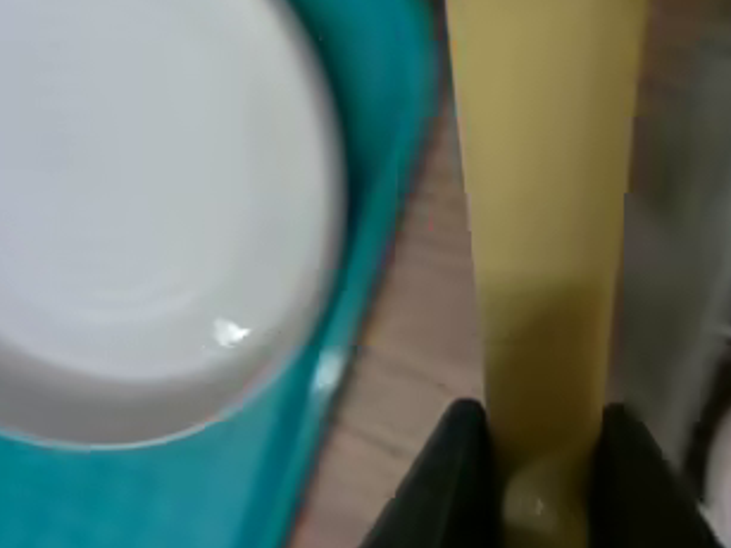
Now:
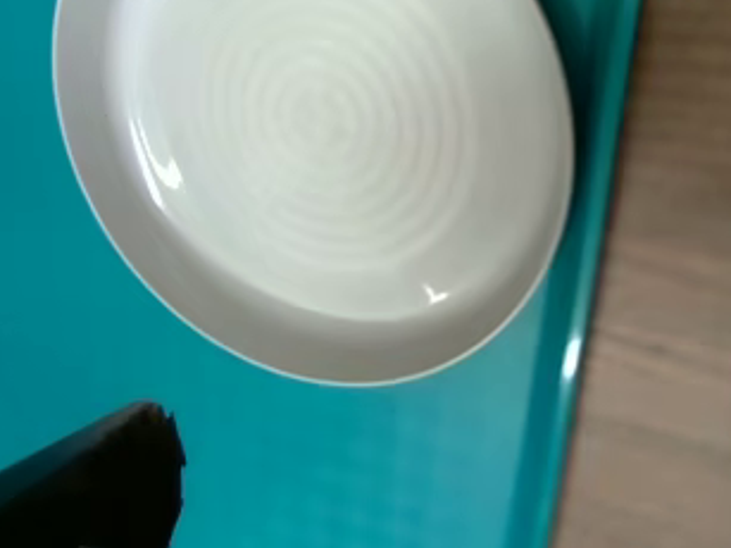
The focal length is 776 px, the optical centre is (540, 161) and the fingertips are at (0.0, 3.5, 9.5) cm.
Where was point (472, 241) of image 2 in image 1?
[242, 292]
